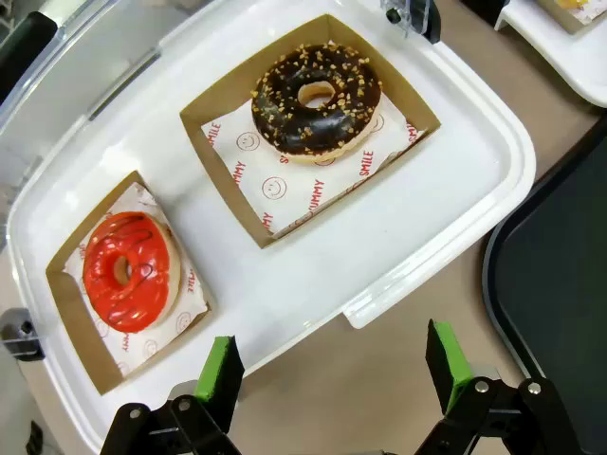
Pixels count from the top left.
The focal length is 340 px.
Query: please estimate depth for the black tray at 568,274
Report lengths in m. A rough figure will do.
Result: Estimated at 0.21 m.
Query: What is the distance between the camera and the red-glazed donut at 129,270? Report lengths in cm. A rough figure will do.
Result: It's 25 cm away.
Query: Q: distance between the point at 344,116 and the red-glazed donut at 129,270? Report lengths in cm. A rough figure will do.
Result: About 20 cm.
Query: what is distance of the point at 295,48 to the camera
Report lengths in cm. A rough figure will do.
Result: I'd estimate 24 cm.
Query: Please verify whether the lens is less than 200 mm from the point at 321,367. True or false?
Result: false
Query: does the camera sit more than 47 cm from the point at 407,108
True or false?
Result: false
